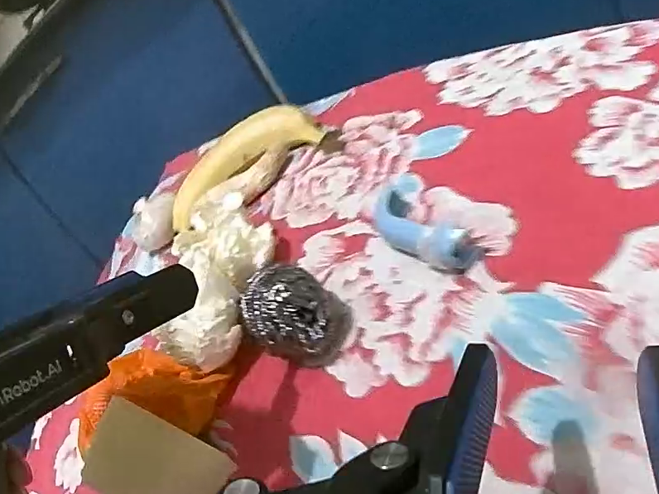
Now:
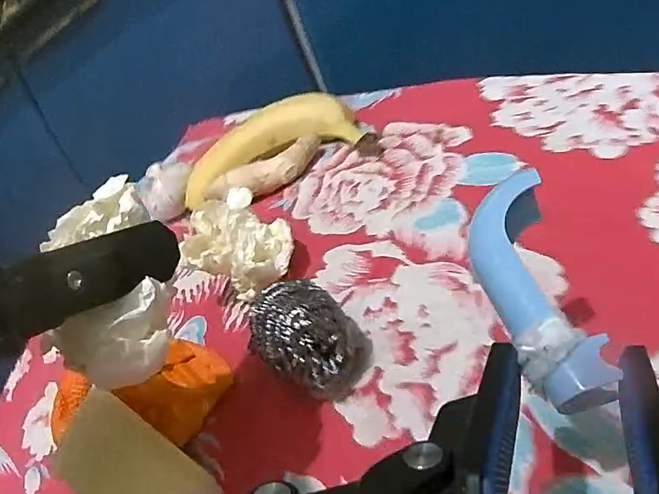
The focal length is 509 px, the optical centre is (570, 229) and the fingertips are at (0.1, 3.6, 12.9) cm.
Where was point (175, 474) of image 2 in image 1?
[192, 461]
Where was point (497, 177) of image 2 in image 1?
[448, 147]
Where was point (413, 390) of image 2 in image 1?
[392, 340]
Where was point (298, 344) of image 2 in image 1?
[283, 315]
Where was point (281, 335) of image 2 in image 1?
[268, 310]
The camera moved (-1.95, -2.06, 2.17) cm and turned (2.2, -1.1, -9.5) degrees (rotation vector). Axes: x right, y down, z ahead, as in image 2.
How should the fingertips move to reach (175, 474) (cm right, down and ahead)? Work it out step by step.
In image 1: (192, 461)
Lens distortion: too large to triangulate
Depth by eye ≈ 14.5 cm
Right of the camera ≈ -16.5 cm
Down from the camera ≈ 10.2 cm
Offset = (right, down, depth) - fingertips = (-16.5, 10.2, 14.5) - (0.1, 3.6, 12.9) = (-16.6, 6.6, 1.6) cm
Between the fingers? no
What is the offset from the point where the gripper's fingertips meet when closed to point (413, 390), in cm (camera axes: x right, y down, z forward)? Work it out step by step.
In image 1: (392, 340)
Lens distortion: too large to triangulate
Depth by eye ≈ 19.0 cm
Right of the camera ≈ -6.3 cm
Down from the camera ≈ 6.4 cm
Offset = (right, down, depth) - fingertips = (-6.3, 6.4, 19.0) - (0.1, 3.6, 12.9) = (-6.4, 2.8, 6.1) cm
Between the fingers? no
